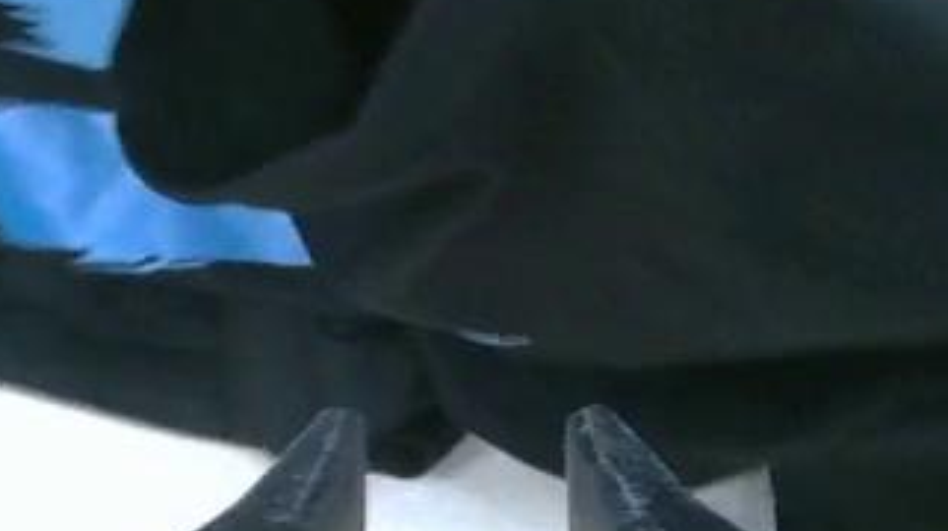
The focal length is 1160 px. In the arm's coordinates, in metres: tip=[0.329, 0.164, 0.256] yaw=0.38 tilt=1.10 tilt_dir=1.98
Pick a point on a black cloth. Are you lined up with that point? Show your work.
Black cloth: pixel (651, 140)
Going straight down, the gripper lands at: (518, 501)
Gap right in the picture ≈ 0.027 m
Gap up in the picture ≈ 0.043 m
Picture right, in the arm's axes = (cos(yaw), sin(yaw)) = (cos(0.38), sin(0.38)) = (0.929, 0.371)
Picture up, in the arm's axes = (-sin(yaw), cos(yaw)) = (-0.371, 0.929)
Move = gap right × picture right + gap up × picture up = 0.027 × (0.929, 0.371) + 0.043 × (-0.371, 0.929) = (0.009, 0.050) m
Goal = tip + move = (0.329, 0.164) + (0.009, 0.050) = (0.338, 0.214) m
Distance to move = √(0.009² + 0.050²) = 0.051 m
Lined up (within 0.02 m)? 0.051 ≥ 0.02, so no
